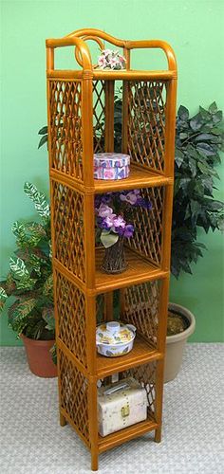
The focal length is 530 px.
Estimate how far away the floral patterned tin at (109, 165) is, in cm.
155.0
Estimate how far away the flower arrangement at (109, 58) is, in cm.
156.9
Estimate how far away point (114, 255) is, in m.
1.685
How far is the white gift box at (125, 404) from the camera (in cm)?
183.4
